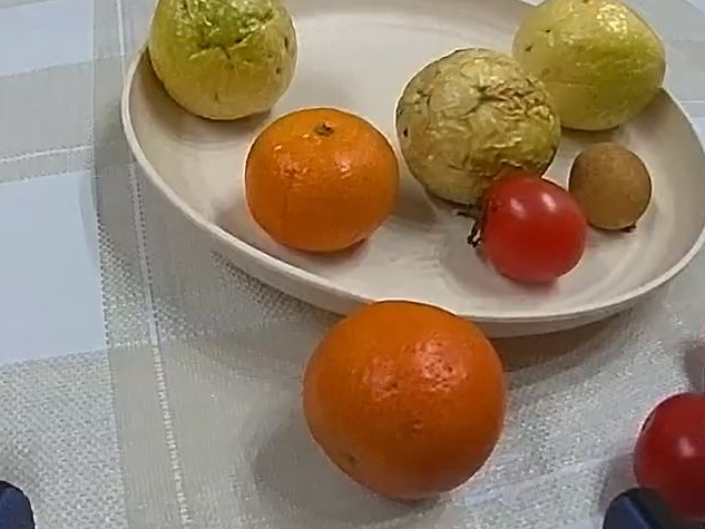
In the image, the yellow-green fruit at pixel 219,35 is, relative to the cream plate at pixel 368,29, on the left.
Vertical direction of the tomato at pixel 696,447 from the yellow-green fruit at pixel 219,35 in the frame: down
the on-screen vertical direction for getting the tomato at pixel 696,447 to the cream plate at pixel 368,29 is up
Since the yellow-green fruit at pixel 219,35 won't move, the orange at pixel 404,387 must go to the left in the image to meet it.
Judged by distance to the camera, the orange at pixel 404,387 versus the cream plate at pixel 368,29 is closer.
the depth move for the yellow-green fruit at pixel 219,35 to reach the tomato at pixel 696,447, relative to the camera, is closer
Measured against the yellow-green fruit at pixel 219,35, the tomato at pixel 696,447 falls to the right in the image.
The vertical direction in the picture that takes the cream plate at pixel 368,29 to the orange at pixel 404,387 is down.
